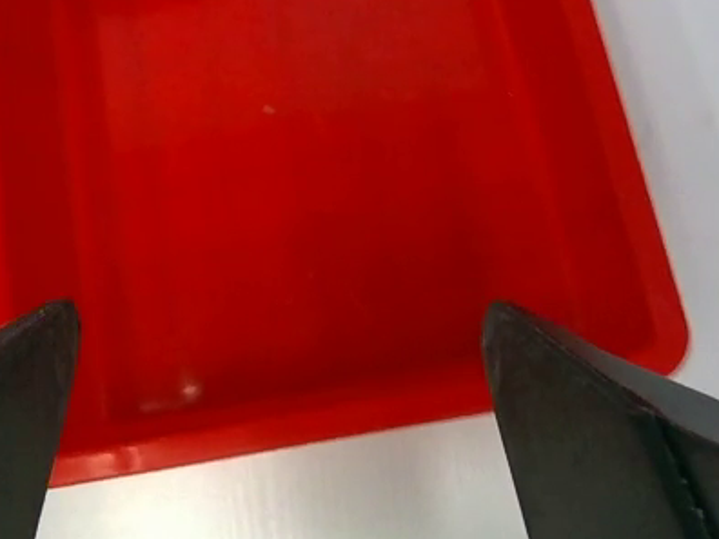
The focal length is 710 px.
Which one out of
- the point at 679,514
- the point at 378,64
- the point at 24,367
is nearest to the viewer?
the point at 679,514

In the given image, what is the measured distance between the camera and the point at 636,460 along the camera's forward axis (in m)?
0.091

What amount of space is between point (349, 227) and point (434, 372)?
86 millimetres

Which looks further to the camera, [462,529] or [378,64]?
[378,64]

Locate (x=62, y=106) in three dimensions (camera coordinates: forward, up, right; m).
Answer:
(0.388, 0.094, -0.170)

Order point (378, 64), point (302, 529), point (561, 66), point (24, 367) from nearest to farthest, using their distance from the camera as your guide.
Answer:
point (24, 367)
point (561, 66)
point (302, 529)
point (378, 64)

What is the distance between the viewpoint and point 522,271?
0.370 metres

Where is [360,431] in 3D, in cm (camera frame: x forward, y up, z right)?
(29.0, -6.4, 0.0)

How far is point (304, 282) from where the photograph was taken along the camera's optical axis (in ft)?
1.228

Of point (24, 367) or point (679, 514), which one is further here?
point (24, 367)

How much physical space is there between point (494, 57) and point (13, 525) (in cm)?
34.2

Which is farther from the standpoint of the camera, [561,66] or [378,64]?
[378,64]

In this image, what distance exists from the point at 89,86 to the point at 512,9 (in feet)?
0.790

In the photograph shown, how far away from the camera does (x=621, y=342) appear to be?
0.311 meters

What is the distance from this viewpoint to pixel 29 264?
331 mm

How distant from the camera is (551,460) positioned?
12.0cm

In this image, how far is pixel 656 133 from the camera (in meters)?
0.379

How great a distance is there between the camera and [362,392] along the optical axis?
31.6 cm

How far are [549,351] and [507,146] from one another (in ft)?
0.908

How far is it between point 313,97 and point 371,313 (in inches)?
4.85

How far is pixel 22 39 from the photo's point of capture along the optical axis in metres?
0.359

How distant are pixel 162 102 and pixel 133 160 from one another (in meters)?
0.037

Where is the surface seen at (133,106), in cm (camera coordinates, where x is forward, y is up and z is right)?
(39.3, 9.4, -13.0)
